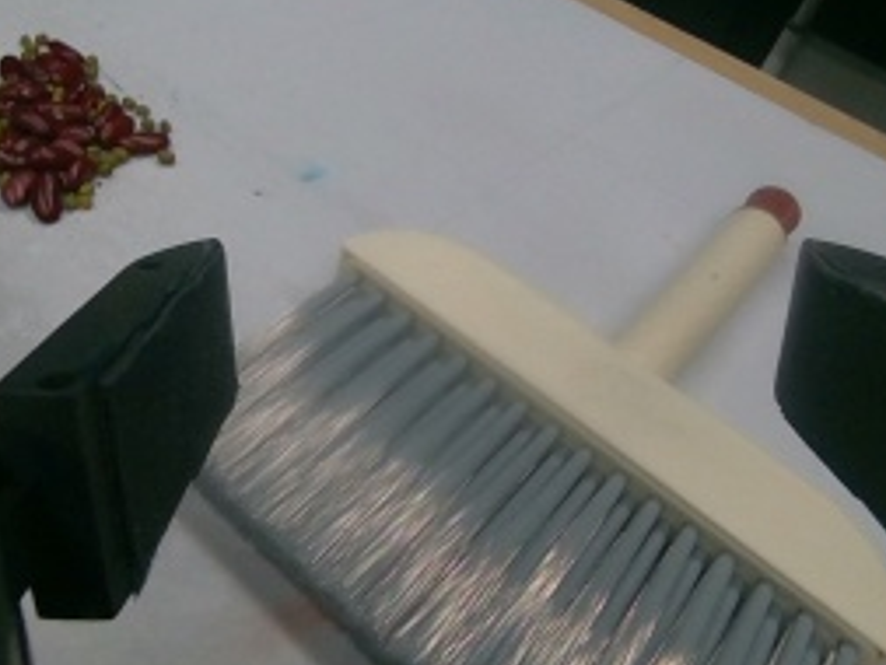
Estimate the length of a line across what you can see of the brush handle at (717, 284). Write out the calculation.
True span ~ 2.0 cm
Edges: (692, 261), (736, 301)
Span in the image = sqrt((736 - 692)**2 + (301 - 261)**2) = 59 px
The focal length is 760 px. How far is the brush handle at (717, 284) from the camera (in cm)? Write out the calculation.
Distance from the camera = focal length * true span / span in the image = 760 * 2.0 / 59 = 25.8 cm
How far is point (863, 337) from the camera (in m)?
0.085
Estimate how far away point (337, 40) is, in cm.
34.6
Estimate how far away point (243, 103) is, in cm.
28.8
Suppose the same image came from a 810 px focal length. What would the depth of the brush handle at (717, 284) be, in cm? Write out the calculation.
Distance from the camera = focal length * true span / span in the image = 810 * 2.0 / 59 = 27.5 cm
